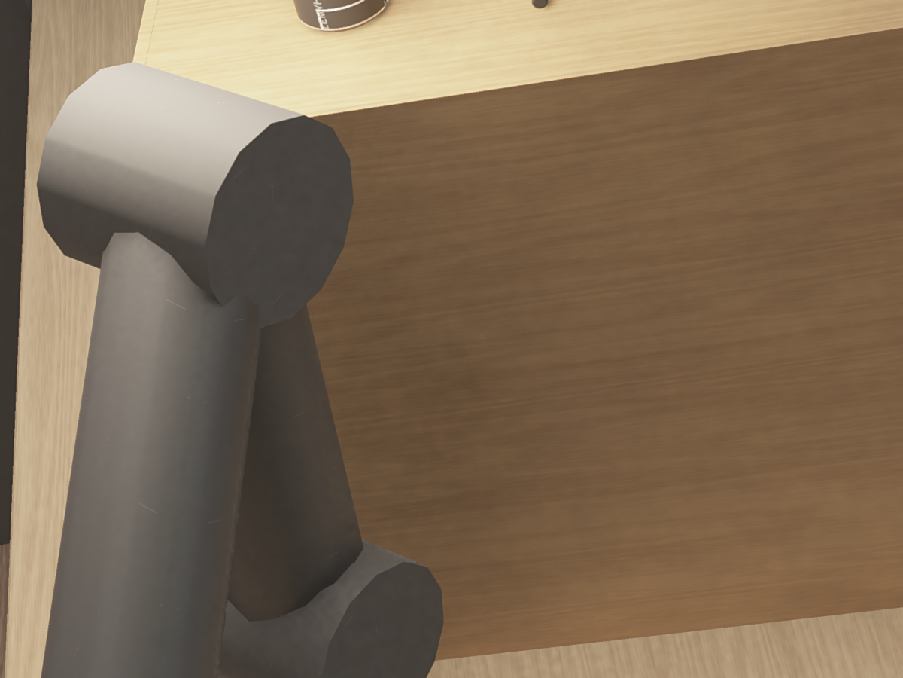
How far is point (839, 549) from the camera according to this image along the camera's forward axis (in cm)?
152.3

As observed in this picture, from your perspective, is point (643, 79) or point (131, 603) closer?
point (131, 603)

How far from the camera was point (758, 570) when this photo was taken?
1538mm

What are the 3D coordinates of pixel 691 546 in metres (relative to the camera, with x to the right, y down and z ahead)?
(0.146, 0.126, 1.526)

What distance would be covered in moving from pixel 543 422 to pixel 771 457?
0.447 ft

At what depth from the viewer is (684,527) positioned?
4.970 feet

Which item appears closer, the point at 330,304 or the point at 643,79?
the point at 643,79

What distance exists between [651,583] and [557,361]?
19.4cm

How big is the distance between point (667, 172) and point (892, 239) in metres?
0.132

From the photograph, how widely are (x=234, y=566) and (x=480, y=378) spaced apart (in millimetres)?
194

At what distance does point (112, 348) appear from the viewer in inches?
46.23

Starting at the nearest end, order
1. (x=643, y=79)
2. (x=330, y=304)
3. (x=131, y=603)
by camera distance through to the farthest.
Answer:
(x=131, y=603) → (x=643, y=79) → (x=330, y=304)

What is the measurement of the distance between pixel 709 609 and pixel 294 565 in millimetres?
343

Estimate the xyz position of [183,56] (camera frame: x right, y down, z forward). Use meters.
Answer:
(-0.147, -0.155, 1.383)

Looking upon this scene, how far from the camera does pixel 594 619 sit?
1573 mm

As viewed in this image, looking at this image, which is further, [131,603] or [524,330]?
[524,330]

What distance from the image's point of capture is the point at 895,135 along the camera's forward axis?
1.313 meters

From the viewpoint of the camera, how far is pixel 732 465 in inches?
58.21

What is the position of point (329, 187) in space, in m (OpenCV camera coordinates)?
(-0.059, -0.073, 1.217)

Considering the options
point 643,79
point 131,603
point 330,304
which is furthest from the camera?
point 330,304

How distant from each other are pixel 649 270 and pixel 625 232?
30 mm

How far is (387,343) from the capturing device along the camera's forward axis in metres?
1.422

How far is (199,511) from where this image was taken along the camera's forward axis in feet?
3.786
